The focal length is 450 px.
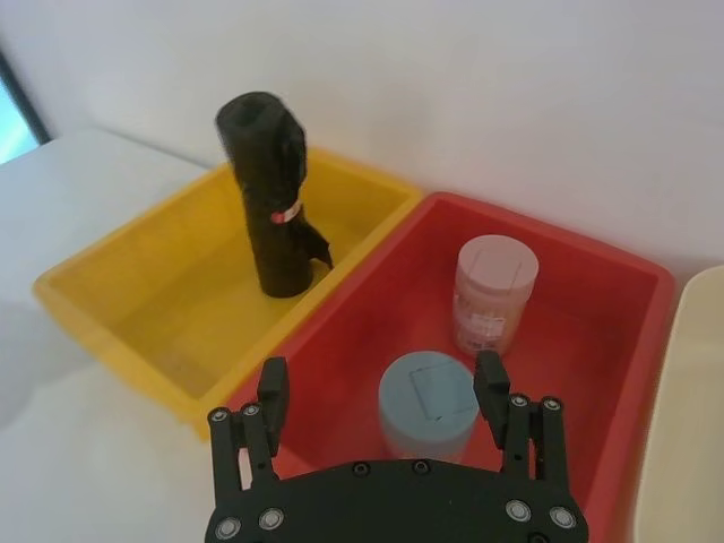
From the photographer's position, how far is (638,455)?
20.2 centimetres

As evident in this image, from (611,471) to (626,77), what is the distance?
0.713ft

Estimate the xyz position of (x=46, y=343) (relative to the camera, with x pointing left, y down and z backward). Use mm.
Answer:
(255, 58, -355)

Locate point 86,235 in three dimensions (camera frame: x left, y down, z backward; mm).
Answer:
(284, -37, -452)

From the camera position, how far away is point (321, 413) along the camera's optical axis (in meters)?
0.297

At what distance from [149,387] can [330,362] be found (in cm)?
10.9

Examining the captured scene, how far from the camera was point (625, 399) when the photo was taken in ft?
0.737

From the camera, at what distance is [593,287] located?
0.319m

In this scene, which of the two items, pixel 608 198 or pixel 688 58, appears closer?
pixel 688 58

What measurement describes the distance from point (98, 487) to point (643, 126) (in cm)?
40.6

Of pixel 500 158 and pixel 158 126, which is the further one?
pixel 158 126

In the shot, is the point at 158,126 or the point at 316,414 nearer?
the point at 316,414

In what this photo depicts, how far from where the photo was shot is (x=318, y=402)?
0.974ft

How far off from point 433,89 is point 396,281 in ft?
0.474

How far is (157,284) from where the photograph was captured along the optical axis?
15.07 inches

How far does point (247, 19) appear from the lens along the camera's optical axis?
0.375 m

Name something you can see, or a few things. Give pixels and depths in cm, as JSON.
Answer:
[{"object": "red bin", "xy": [611, 329], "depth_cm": 32.8}, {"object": "garbage bag", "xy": [267, 170], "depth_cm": 27.9}, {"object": "yellow bin", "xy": [146, 307], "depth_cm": 37.5}, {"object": "pink jar", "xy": [492, 284], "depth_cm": 26.9}, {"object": "blue-lidded jar", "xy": [429, 410], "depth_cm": 21.0}]

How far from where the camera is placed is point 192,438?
0.295 meters
